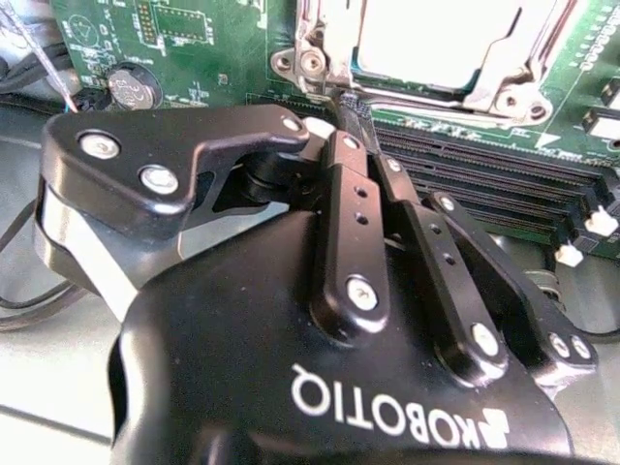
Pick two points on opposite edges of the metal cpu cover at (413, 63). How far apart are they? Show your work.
True size ~ 9.5 cm
Opposite edges: (271, 63), (552, 63)
Size in pixels = 552 - 271 = 281 px
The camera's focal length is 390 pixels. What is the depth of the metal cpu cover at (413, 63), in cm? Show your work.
Distance from the camera = focal length * true size / size in pixels = 390 * 9.5 / 281 = 13.2 cm
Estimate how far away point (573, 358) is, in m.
0.080
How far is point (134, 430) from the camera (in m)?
0.046
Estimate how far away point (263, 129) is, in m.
0.096
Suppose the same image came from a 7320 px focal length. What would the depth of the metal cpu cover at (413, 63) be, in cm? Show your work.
Distance from the camera = focal length * true size / size in pixels = 7320 * 9.5 / 281 = 247.5 cm
